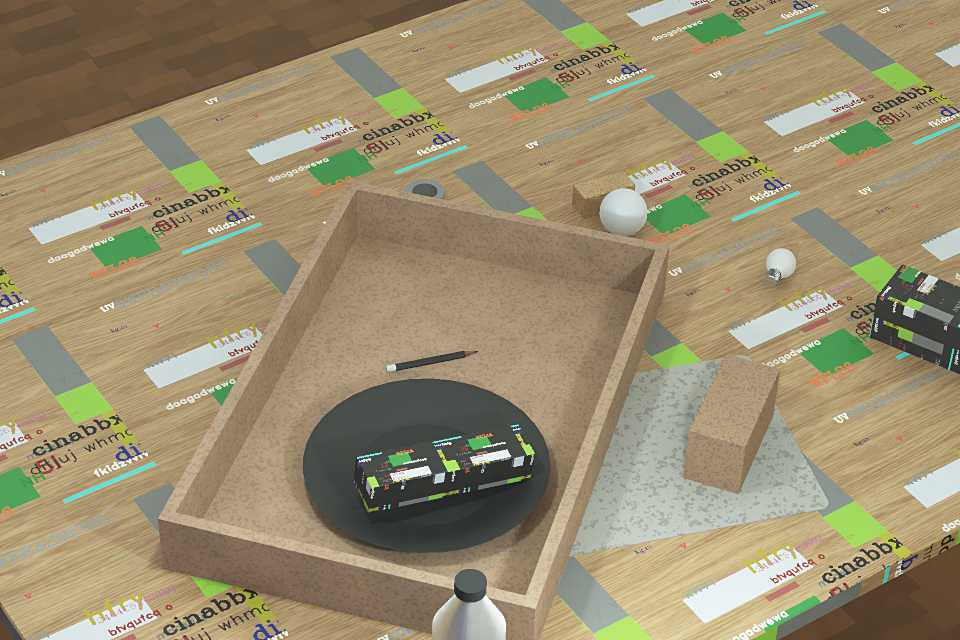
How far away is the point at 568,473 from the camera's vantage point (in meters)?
2.407

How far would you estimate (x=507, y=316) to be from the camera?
102.53 inches

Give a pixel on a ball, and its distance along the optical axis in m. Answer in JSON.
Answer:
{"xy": [623, 212], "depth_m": 2.689}

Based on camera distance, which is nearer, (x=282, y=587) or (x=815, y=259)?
(x=282, y=587)

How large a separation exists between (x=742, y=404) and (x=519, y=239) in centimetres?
39.4

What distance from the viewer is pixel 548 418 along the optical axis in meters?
2.473

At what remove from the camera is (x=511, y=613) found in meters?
2.176

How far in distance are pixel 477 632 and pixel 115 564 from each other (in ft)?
1.528

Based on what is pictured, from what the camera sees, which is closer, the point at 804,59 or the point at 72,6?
the point at 804,59

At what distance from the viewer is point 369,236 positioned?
2708 millimetres

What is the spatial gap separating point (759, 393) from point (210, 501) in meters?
0.609

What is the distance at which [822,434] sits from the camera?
2.469 meters

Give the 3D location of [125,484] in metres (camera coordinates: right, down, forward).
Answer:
(-0.385, 0.178, 2.381)

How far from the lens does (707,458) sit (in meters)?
2.376

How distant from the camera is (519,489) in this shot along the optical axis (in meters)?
2.369

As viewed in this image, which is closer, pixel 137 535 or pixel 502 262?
pixel 137 535

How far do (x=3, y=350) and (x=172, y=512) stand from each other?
41.0 cm

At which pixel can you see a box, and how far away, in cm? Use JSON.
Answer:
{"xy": [731, 423], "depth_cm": 236.9}

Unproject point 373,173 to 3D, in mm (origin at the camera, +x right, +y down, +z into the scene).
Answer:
(-137, -188, 2815)
